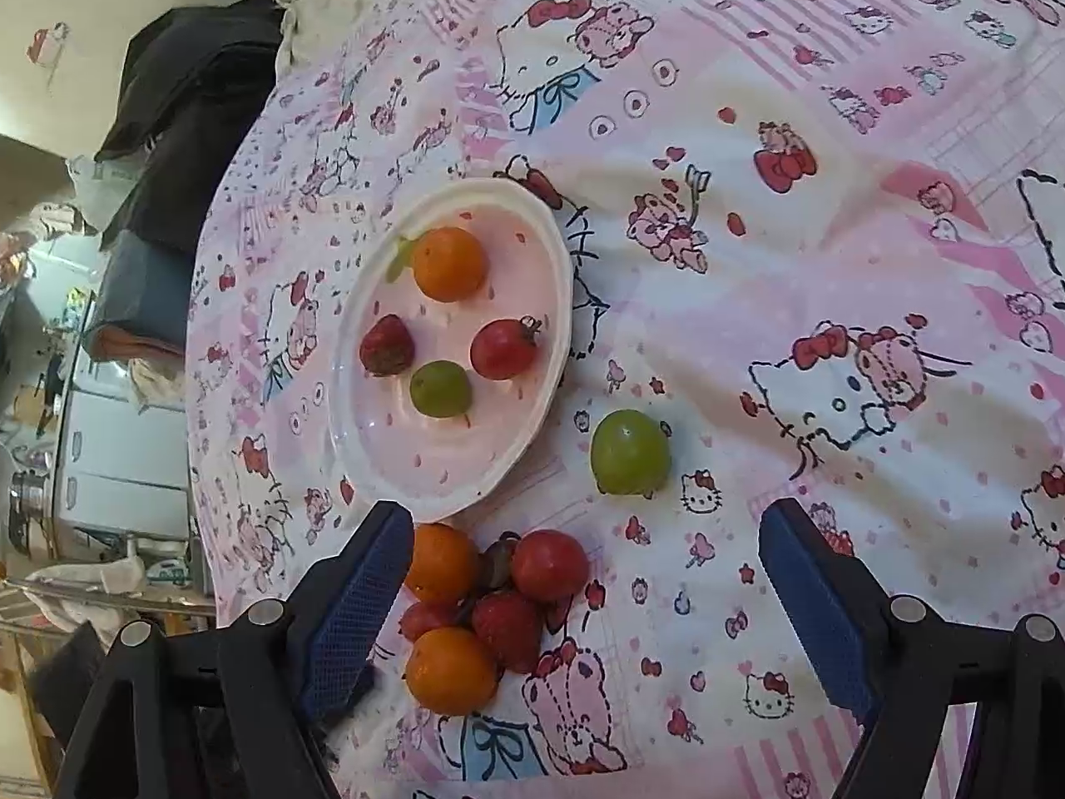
Operator: Compared with the orange near (x=451, y=670), which side is the green grape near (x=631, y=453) on in the image, left or right?
Robot: right
Operator: to bring the green grape to the plate near (x=438, y=468), closer to camera or farther from camera?
Robot: farther
Operator: If the green grape were picked up and set down at the plate near (x=438, y=468), which way would it have moved across the image: left or right?
Robot: left
Operator: To get the plate near (x=438, y=468) onto the orange near (x=451, y=670), is the required image direction down or up?
Robot: down
Operator: Assuming the green grape stays put, should the orange near (x=451, y=670) be carried down or up in the picture to reach it?
Robot: up
Operator: Is the green grape skinnier than 5.2 centimeters?
Robot: Yes
